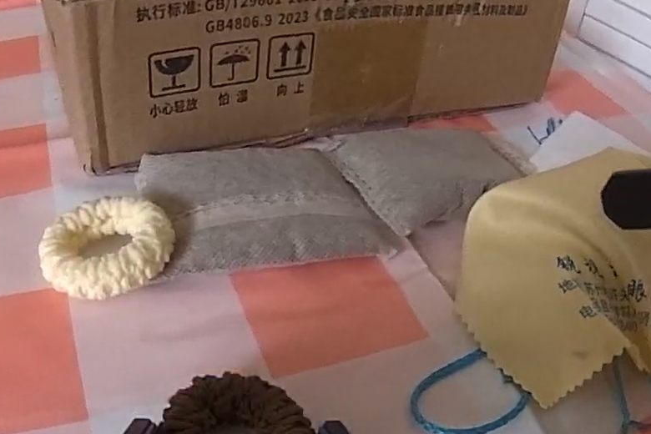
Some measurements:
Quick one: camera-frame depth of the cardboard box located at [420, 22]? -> 24.6 centimetres
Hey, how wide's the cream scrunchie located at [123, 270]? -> 4.5 centimetres
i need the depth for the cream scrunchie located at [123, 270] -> 19.6 centimetres
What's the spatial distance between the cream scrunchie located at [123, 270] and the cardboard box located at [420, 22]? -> 16.8 centimetres
